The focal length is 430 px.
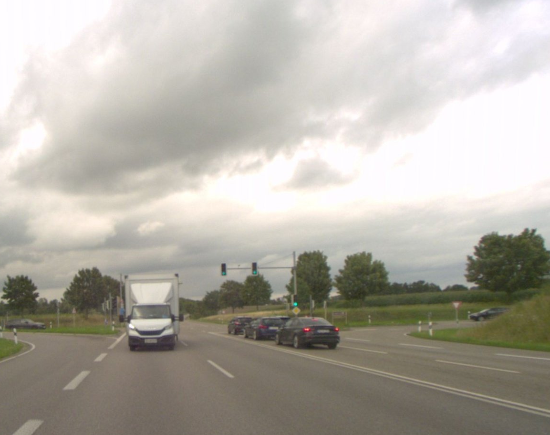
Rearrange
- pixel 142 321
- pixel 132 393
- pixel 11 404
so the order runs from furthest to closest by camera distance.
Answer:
pixel 142 321
pixel 132 393
pixel 11 404

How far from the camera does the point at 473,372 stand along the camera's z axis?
44.1 feet

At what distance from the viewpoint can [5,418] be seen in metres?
5.81

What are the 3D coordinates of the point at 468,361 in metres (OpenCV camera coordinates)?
(6.15, 4.91, 16.36)

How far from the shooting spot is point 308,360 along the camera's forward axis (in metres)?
15.7

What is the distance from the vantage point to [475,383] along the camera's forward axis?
1130cm

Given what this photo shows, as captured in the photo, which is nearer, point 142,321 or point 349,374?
point 349,374

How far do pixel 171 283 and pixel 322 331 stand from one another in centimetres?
734

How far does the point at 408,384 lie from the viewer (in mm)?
10807

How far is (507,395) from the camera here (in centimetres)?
989

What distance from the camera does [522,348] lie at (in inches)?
891

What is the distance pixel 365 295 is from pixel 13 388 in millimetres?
72067

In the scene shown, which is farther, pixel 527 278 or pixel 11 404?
pixel 527 278

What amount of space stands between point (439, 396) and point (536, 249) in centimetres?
6744

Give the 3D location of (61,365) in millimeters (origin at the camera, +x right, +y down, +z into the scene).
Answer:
(-7210, 4840, 13082)

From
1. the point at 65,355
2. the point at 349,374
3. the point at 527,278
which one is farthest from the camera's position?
the point at 527,278

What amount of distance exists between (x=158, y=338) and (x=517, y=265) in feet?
207

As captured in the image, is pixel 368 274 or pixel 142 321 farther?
pixel 368 274

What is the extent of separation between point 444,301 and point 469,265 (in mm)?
10286

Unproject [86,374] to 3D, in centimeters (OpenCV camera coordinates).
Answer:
(-523, 426, 1089)

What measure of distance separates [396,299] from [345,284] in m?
13.8

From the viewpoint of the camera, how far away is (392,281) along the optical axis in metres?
76.5

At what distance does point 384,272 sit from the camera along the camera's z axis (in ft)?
252
